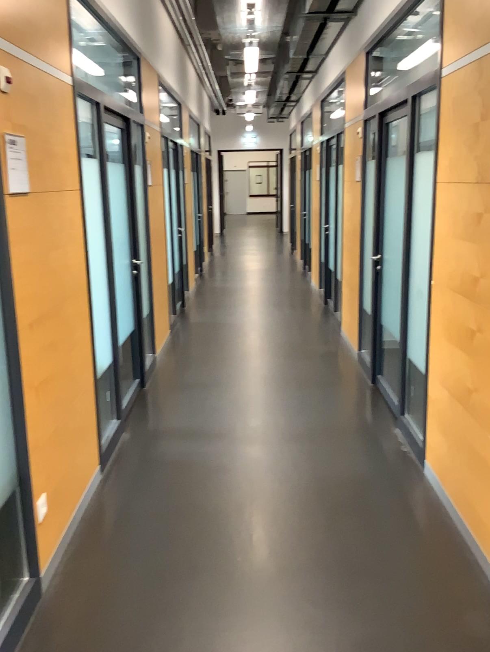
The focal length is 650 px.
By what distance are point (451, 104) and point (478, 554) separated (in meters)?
1.90

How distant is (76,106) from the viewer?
3219 mm

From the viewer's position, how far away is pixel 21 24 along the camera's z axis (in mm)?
2424

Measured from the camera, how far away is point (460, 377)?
2.86 meters

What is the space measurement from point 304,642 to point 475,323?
54.8 inches

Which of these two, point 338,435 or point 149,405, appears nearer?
point 338,435

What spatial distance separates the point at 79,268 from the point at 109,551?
1353 millimetres

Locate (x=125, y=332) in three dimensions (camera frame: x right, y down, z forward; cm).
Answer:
(-79, 4, 425)

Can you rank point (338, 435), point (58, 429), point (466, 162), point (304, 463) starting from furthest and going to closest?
point (338, 435)
point (304, 463)
point (58, 429)
point (466, 162)

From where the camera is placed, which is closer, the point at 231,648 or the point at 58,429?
the point at 231,648

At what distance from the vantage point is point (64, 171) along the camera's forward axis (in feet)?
9.80

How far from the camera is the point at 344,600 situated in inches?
99.7

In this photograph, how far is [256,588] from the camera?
2621 millimetres

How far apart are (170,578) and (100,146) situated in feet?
7.74

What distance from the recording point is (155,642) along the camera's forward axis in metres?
2.33

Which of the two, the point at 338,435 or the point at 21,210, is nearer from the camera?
the point at 21,210

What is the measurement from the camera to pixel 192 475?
11.9 feet

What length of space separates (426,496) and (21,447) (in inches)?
79.2

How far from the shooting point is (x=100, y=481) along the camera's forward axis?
11.6 ft

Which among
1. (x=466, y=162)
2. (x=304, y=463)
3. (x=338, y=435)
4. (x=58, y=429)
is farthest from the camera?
(x=338, y=435)

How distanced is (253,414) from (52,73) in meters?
2.57

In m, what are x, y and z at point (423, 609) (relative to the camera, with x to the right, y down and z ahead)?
(0.67, 1.07, 2.47)

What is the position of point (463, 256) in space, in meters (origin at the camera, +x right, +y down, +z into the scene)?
(0.94, -0.30, 2.77)
